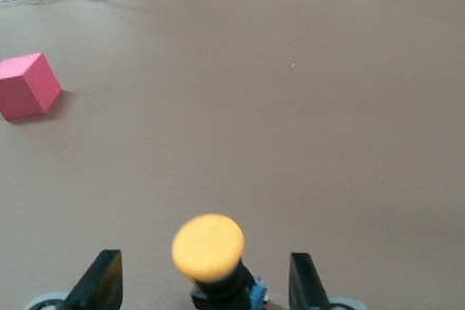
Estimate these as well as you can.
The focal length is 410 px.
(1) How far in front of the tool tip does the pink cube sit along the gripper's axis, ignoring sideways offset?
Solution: about 34.5 centimetres
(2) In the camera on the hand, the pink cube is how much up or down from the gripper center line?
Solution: 8.4 centimetres up
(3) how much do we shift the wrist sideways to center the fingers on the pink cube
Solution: 24.4 centimetres left
